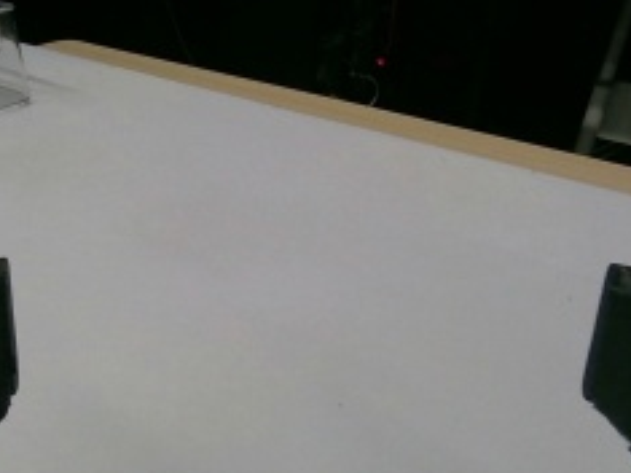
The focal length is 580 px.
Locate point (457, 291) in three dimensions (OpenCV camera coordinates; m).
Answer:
(0.065, 0.025, 0.281)

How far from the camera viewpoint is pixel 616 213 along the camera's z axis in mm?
351

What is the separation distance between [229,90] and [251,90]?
2.0cm

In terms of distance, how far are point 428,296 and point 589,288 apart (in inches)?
3.02

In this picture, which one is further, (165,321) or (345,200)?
(345,200)

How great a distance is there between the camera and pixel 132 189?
13.65 inches

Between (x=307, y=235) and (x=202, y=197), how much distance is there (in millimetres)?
72

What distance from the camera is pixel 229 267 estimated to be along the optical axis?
28.6 cm

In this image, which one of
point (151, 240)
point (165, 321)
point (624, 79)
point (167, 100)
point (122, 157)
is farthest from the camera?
point (624, 79)

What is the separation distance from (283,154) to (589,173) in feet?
0.662

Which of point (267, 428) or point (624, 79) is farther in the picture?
point (624, 79)

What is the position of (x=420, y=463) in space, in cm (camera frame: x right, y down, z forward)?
(3.4, 7.6, 20.1)

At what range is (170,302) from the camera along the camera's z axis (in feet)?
0.856

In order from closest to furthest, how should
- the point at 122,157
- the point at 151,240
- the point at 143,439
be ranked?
the point at 143,439 → the point at 151,240 → the point at 122,157

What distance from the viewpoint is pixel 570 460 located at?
207 millimetres

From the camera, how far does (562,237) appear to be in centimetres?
32.7

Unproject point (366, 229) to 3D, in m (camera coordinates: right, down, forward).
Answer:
(0.026, -0.004, 0.324)

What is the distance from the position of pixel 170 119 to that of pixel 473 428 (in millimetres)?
323

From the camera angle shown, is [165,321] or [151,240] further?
[151,240]

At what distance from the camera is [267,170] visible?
14.78 inches

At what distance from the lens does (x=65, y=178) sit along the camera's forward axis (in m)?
0.356

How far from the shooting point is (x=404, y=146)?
41.5cm

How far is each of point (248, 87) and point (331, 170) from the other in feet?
0.639
